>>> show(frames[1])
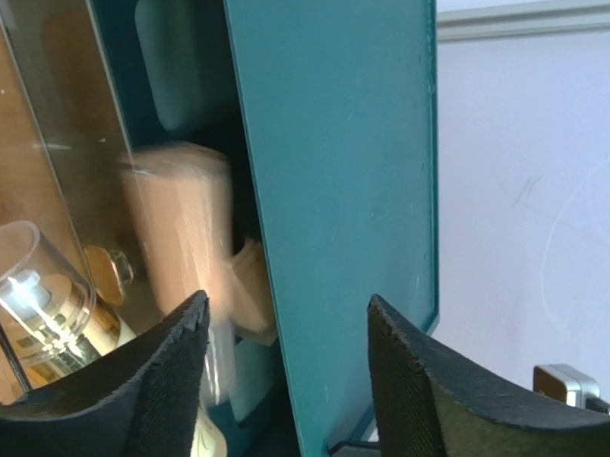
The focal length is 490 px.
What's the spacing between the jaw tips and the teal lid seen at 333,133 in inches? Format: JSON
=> {"result_in": 5.4}
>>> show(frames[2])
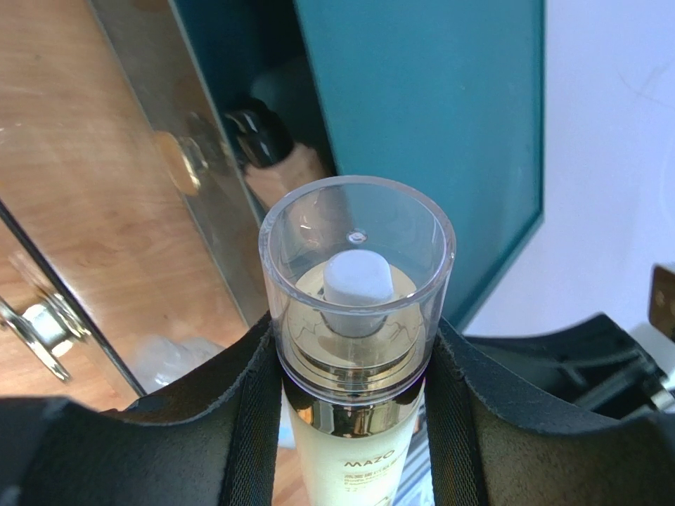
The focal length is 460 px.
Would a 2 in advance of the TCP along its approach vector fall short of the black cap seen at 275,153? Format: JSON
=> {"result": true}
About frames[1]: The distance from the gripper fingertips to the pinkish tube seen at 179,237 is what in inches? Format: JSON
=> {"result_in": 4.1}
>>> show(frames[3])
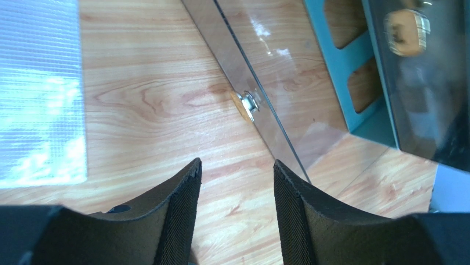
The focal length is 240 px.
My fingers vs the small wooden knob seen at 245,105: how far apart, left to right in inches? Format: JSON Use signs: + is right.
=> {"right_in": 0.3}
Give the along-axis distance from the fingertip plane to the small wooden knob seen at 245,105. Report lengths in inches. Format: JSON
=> {"result_in": 3.9}
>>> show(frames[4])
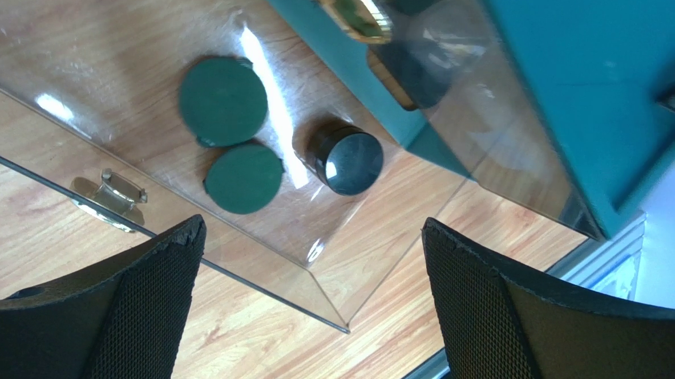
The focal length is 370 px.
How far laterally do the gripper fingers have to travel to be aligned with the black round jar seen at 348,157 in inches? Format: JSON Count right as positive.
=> {"right_in": 0.9}
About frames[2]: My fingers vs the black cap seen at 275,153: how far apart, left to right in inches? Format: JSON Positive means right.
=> {"right_in": -1.7}
